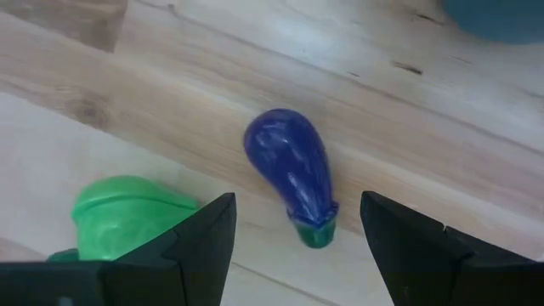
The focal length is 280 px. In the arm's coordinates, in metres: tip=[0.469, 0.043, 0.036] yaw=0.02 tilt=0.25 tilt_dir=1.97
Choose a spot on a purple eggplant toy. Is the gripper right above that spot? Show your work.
Purple eggplant toy: at (282, 140)
Going straight down, the gripper lands at: (299, 190)
Gap right in the picture ≈ -0.009 m
Gap up in the picture ≈ 0.023 m
Picture right, in the arm's axes = (cos(yaw), sin(yaw)) = (cos(0.02), sin(0.02)) = (1.000, 0.020)
Picture up, in the arm's axes = (-sin(yaw), cos(yaw)) = (-0.020, 1.000)
Move = gap right * picture right + gap up * picture up = -0.009 * (1.000, 0.020) + 0.023 * (-0.020, 1.000) = (-0.009, 0.023) m
New position = tip + move = (0.469, 0.043) + (-0.009, 0.023) = (0.460, 0.066) m
Distance to move = sqrt((-0.009)^2 + 0.023^2) = 0.025 m
Lined up (within 0.02 m)? 0.025 >= 0.02, so no
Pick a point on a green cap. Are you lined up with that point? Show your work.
Green cap: at (316, 237)
Going straight down, the gripper lands at: (299, 190)
Gap right in the picture ≈ 0.008 m
Gap up in the picture ≈ -0.025 m
Picture right, in the arm's axes = (cos(yaw), sin(yaw)) = (cos(0.02), sin(0.02)) = (1.000, 0.020)
Picture up, in the arm's axes = (-sin(yaw), cos(yaw)) = (-0.020, 1.000)
Move = gap right * picture right + gap up * picture up = 0.008 * (1.000, 0.020) + (-0.025) * (-0.020, 1.000) = (0.009, -0.025) m
New position = tip + move = (0.469, 0.043) + (0.009, -0.025) = (0.478, 0.018) m
Distance to move = sqrt(0.009^2 + (-0.025)^2) = 0.027 m
Lined up (within 0.02 m)? 0.027 >= 0.02, so no
